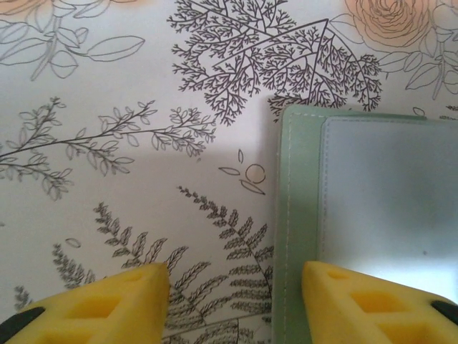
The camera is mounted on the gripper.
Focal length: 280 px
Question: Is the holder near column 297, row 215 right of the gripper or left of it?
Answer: Right.

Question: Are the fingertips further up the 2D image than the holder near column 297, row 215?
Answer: No.

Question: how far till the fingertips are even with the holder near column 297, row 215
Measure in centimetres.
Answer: 1.2 centimetres.

